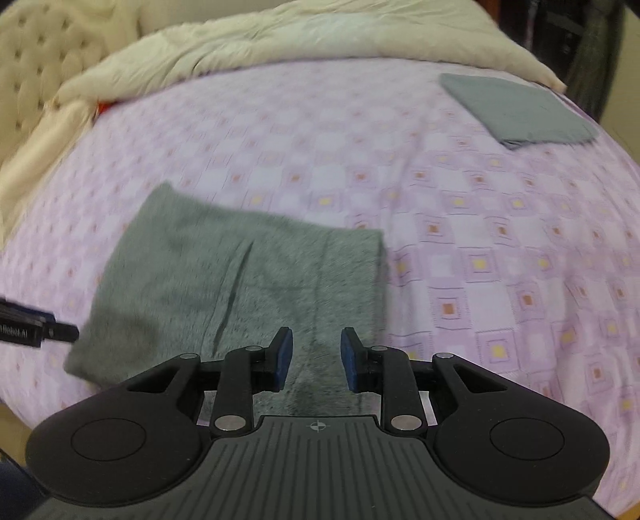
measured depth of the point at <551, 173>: 348 mm
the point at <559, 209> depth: 307 mm
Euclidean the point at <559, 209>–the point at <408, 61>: 561 mm
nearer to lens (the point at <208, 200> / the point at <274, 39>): The point at <208, 200>
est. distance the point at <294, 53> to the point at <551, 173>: 683 mm
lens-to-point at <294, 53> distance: 655 mm
